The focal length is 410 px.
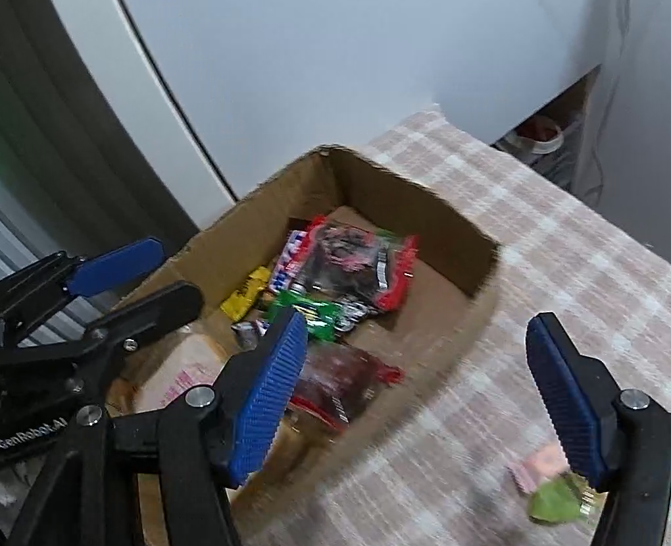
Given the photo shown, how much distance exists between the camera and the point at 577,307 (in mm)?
223

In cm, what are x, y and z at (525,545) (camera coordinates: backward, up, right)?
(-16.5, -15.2, 9.0)

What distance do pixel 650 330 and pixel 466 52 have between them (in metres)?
0.333

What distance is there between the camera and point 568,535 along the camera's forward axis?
0.158 meters

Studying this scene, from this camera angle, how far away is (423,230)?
0.255m

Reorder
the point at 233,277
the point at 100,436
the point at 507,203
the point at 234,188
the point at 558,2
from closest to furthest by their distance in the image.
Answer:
the point at 100,436 → the point at 507,203 → the point at 233,277 → the point at 234,188 → the point at 558,2

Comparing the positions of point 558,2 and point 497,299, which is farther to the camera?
point 558,2

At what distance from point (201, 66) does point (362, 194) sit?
0.154m

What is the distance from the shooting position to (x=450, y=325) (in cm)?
24.4

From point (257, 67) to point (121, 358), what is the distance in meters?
0.235

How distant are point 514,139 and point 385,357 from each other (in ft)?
1.794

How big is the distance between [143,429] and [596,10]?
2.271ft

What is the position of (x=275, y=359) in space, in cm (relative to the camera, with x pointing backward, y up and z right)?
(-9.9, -2.2, -1.5)

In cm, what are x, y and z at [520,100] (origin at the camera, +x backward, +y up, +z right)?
(-47.0, 23.0, 24.6)

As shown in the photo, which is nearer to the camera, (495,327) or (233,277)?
(495,327)

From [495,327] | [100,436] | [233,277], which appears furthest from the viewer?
[233,277]

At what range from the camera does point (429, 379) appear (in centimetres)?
21.3

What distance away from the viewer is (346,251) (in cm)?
25.6

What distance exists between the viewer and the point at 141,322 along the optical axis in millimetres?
144

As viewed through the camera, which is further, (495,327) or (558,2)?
(558,2)

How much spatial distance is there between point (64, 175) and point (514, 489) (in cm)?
47.5

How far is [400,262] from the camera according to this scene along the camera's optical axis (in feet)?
0.817

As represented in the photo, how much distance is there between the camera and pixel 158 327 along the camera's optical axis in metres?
0.147
